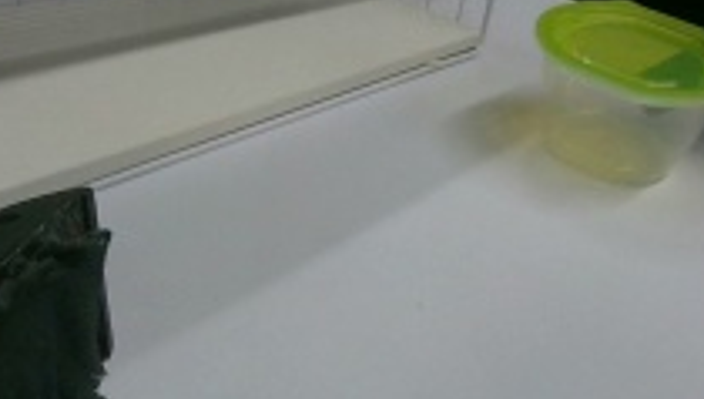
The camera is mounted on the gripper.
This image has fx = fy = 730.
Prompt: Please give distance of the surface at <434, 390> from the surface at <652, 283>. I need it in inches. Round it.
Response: About 5 in

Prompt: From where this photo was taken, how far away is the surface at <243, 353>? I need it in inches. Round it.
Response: About 9 in

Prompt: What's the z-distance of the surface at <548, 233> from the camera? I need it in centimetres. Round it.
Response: About 32 cm

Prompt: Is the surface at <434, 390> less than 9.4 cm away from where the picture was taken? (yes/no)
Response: No

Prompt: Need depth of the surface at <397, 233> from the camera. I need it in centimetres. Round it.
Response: About 30 cm

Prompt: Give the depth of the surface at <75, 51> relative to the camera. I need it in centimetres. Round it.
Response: About 36 cm

